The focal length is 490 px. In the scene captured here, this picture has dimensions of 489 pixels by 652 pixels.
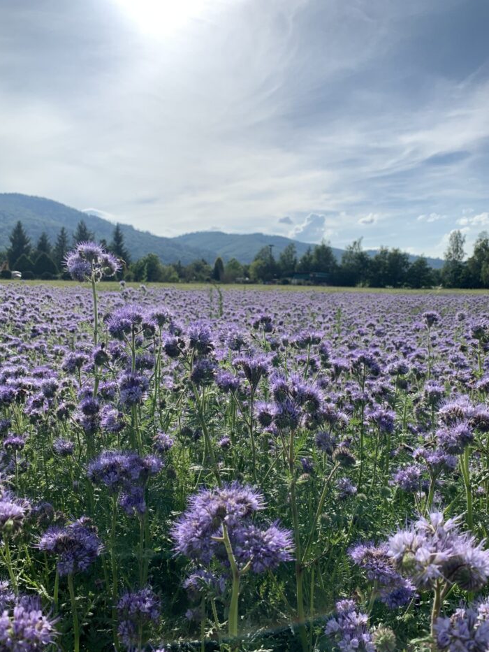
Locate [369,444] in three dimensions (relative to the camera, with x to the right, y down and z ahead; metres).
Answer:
(1.60, 1.53, 6.26)

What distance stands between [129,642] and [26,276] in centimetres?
6238

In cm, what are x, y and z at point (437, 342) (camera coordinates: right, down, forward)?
(420, 37, 1066)

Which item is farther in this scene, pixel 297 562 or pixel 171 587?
pixel 171 587

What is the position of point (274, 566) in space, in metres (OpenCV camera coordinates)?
(0.13, 1.02, 2.07)

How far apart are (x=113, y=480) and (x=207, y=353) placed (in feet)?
5.42

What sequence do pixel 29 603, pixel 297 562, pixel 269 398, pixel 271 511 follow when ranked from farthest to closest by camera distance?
1. pixel 269 398
2. pixel 271 511
3. pixel 297 562
4. pixel 29 603

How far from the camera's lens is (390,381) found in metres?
7.71

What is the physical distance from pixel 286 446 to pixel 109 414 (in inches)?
81.1

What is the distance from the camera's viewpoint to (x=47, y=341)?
33.3 ft

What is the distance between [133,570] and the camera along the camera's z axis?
3.65 m

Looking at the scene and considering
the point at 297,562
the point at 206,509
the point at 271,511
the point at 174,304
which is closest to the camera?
the point at 206,509

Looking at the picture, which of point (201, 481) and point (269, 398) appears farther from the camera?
point (269, 398)

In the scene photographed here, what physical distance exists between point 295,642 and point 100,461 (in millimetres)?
1801

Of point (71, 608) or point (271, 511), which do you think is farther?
point (271, 511)

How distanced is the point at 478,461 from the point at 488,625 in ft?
13.2

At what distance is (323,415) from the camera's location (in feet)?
13.9

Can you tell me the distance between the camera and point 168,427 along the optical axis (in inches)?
236

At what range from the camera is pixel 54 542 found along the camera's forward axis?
2.70 metres

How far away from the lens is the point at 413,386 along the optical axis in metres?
7.87

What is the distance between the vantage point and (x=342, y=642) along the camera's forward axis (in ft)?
7.35

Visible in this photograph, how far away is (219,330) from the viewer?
26.3 feet

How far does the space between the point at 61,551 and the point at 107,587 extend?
97 cm
